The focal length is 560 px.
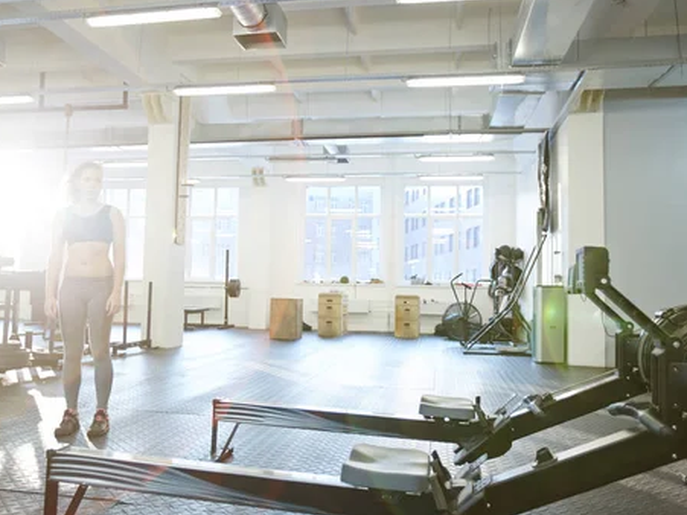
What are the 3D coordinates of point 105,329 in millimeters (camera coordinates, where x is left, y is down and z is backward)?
(1281, 390, -2917)

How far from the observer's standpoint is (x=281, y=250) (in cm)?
1243

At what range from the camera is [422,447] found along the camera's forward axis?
313 cm

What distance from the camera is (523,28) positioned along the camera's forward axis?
5.32 meters

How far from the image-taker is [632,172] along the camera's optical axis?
7.13 m

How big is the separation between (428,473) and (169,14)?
4.36 metres

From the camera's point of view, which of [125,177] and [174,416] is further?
[125,177]

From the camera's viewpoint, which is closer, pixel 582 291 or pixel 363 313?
pixel 582 291

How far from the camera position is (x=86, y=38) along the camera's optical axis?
5.73 metres

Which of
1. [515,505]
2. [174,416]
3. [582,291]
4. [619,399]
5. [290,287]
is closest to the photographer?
[515,505]

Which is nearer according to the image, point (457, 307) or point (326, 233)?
point (457, 307)

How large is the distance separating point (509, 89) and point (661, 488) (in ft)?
17.3

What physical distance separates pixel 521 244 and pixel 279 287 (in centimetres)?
511

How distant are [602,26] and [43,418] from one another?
21.4 ft

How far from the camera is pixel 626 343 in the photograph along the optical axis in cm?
243

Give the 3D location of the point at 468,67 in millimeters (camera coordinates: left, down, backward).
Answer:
(-1682, -2575, -7764)

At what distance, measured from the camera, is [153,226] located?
24.5ft

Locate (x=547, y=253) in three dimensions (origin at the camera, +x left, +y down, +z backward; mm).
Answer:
(-3096, -56, -8795)

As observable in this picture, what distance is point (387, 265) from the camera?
40.6ft

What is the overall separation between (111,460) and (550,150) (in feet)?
26.5

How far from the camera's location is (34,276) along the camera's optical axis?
5.87 m

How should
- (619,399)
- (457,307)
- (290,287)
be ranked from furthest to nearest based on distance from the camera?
1. (290,287)
2. (457,307)
3. (619,399)

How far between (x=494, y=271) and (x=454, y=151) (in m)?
3.05
